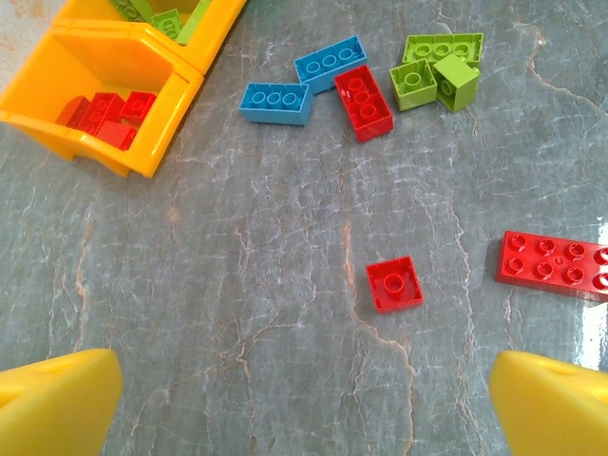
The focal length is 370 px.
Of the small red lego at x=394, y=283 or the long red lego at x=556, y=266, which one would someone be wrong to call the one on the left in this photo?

The long red lego

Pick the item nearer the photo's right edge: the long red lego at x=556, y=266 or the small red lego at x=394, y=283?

The long red lego

